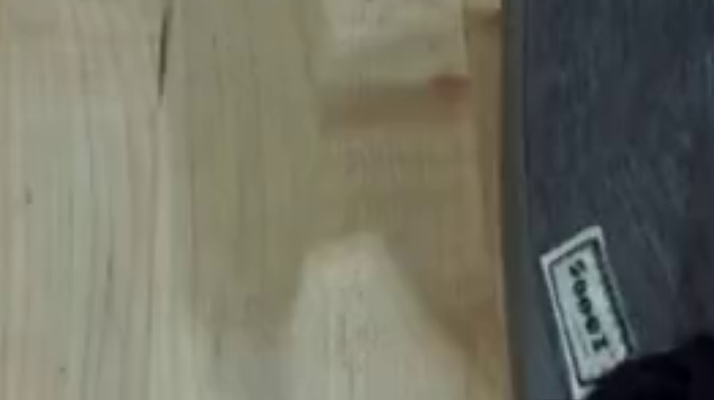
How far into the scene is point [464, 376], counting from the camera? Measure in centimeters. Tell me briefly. The camera is separated from point [464, 376] by 26.2 cm.
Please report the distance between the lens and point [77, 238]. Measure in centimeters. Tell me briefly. Point [77, 238] lies at roughly 28.2 cm from the camera.
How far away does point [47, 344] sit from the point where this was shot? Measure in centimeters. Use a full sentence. The distance from the camera to point [47, 344] comes out to 26.8 cm.
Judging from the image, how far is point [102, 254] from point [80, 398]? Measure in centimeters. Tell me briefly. The Euclidean distance from point [102, 254] to point [80, 398] measures 4.0 cm.
